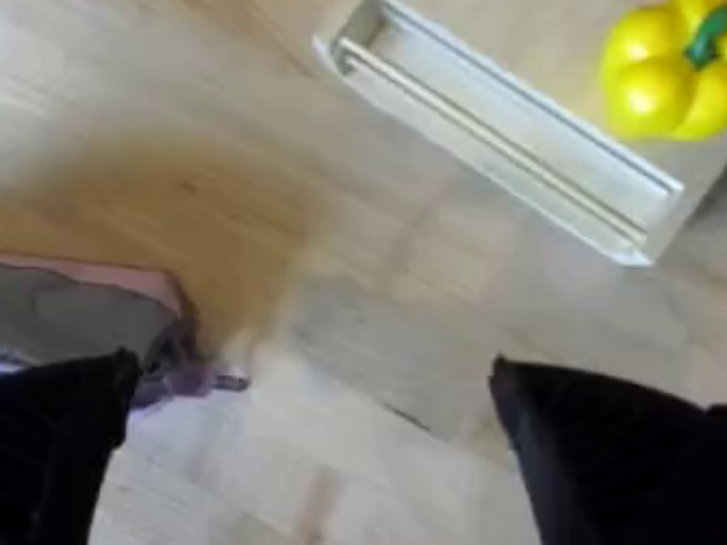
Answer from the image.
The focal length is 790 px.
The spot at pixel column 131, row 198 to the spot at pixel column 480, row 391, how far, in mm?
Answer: The straight-line distance between the spot at pixel column 131, row 198 and the spot at pixel column 480, row 391 is 220 mm.
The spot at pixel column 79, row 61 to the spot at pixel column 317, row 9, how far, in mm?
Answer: The straight-line distance between the spot at pixel column 79, row 61 and the spot at pixel column 317, row 9 is 138 mm.
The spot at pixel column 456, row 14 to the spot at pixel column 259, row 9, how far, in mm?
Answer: The straight-line distance between the spot at pixel column 456, row 14 and the spot at pixel column 259, row 9 is 120 mm.
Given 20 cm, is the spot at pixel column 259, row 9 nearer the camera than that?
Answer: No.
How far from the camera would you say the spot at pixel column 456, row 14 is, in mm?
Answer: The spot at pixel column 456, row 14 is at a depth of 360 mm.
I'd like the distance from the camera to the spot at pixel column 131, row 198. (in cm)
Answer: The distance from the camera to the spot at pixel column 131, row 198 is 44.1 cm.
